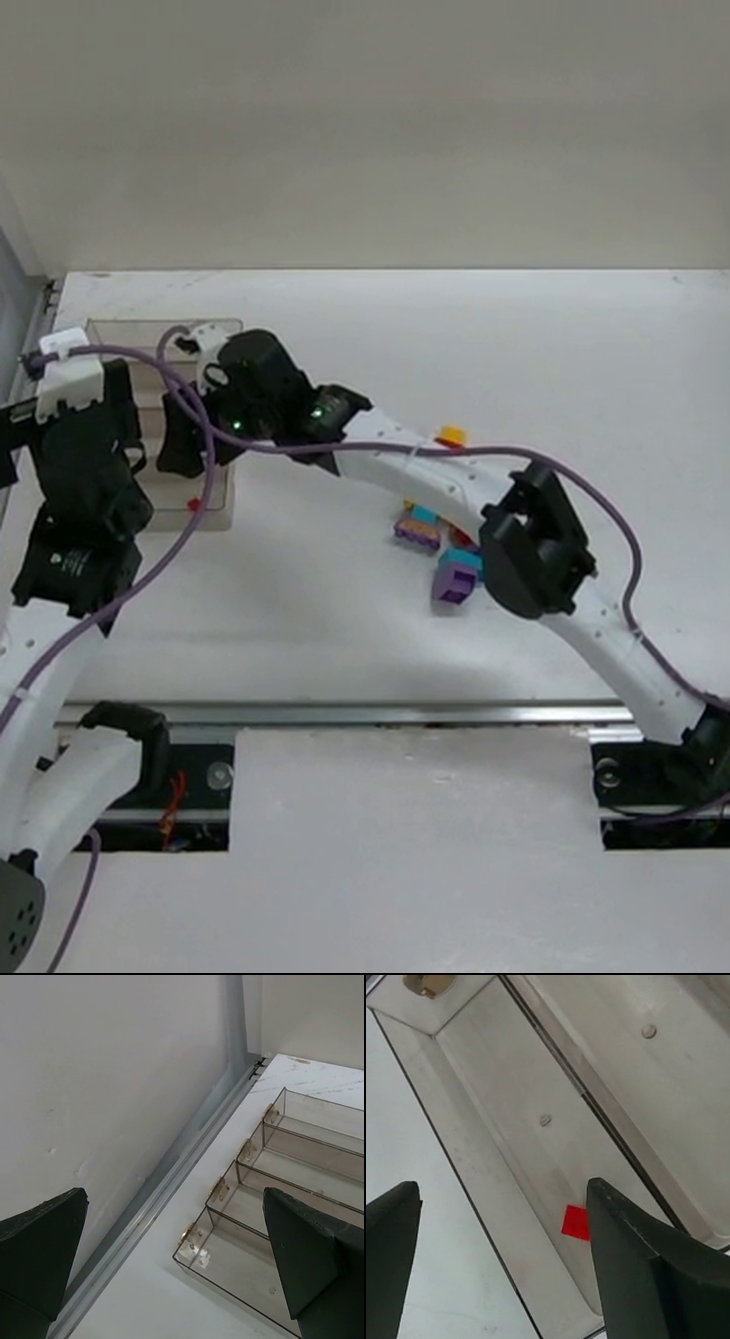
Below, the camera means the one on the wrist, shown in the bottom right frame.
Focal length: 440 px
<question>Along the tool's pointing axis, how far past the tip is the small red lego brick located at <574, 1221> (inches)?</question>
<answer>1.3</answer>
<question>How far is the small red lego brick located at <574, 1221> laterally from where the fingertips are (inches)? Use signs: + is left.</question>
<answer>-1.4</answer>
